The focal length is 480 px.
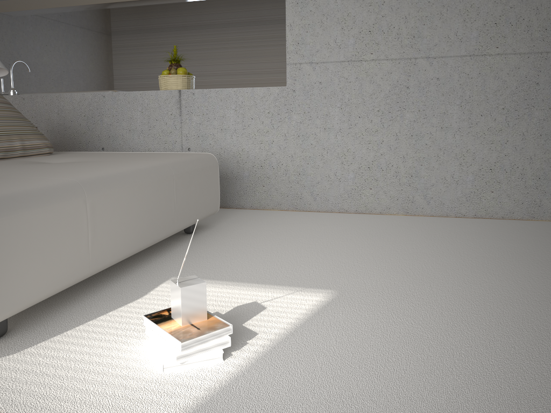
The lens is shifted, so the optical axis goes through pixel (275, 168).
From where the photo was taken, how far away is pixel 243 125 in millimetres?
3944

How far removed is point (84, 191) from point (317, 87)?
2216 millimetres

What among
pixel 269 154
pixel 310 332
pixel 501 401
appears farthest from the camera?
pixel 269 154

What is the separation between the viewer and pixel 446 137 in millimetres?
3530

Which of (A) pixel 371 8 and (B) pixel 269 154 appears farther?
(B) pixel 269 154

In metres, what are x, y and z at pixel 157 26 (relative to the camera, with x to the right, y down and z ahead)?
(-2.11, -2.53, 8.49)

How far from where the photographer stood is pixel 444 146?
354cm

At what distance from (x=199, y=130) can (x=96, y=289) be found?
2.10 meters

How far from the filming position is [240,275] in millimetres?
2311

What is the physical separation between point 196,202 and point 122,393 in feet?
5.72

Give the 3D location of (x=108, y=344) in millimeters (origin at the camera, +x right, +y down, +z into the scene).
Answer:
(-568, 600, 1617)

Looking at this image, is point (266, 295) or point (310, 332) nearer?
point (310, 332)

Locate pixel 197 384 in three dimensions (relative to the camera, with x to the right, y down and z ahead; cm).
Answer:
(-23, 62, 137)

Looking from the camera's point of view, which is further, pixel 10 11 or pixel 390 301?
pixel 10 11

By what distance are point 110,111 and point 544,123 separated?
138 inches

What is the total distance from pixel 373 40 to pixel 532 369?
2.68m

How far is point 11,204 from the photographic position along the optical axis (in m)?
1.63

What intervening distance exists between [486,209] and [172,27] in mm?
6577

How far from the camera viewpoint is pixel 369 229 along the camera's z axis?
3207 millimetres

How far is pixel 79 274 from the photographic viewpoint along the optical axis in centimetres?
195

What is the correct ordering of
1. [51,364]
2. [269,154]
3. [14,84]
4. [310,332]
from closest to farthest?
1. [51,364]
2. [310,332]
3. [269,154]
4. [14,84]

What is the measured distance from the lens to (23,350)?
1585 mm

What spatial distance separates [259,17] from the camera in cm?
798
